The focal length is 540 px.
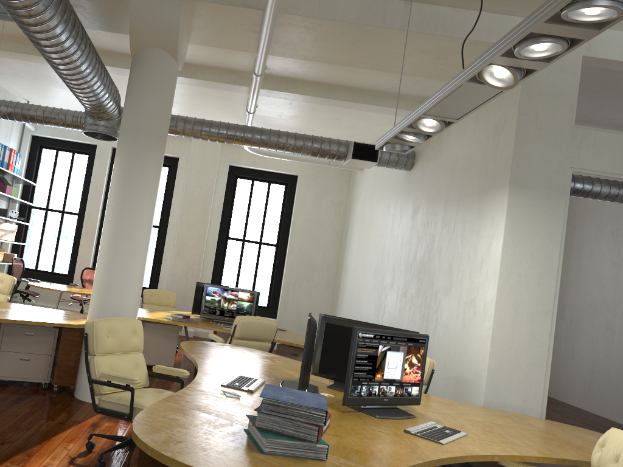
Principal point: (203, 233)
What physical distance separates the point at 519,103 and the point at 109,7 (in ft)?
14.1

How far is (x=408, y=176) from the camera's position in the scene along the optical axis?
8199mm

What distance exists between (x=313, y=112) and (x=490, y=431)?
6.58 meters

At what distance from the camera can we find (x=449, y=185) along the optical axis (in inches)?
260

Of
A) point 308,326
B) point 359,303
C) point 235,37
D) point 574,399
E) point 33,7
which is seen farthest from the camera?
point 574,399

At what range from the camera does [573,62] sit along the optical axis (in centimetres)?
525

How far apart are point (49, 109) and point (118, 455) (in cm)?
639

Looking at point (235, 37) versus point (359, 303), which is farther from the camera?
point (359, 303)

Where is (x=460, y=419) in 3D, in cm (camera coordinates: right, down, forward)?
(182, 132, 381)

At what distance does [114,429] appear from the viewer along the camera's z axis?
185 inches

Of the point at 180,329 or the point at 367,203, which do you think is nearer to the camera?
the point at 180,329

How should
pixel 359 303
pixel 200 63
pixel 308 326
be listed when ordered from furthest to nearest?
pixel 359 303 > pixel 200 63 > pixel 308 326

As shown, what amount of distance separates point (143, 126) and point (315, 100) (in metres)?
3.58

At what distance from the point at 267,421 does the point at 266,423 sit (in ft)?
0.04

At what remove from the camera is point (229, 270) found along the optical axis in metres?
19.7

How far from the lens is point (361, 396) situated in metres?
3.51

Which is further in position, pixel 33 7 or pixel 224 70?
pixel 224 70

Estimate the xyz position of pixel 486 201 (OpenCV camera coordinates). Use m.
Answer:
(2.93, -0.33, 5.59)

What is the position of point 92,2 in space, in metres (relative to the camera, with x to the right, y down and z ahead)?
(-1.20, -2.48, 5.80)

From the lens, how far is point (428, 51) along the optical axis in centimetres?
570

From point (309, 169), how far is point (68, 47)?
7.92 meters

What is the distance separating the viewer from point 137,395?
13.0 feet

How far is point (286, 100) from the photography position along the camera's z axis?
29.0 feet
